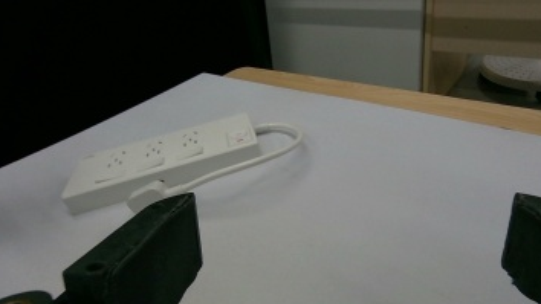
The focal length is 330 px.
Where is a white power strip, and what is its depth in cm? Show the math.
Pixel: (159, 164)
Edges: (61, 196), (298, 132)
Apparent span = √((298 - 61)² + (196 - 132)²) = 245 px
True span ≈ 26.5 cm
Distance = focal length · true span / apparent span = 330 · 26.5 / 245 = 35.7 cm
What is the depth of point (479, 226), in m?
0.265
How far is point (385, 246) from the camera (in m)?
0.263
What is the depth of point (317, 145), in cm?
39.3
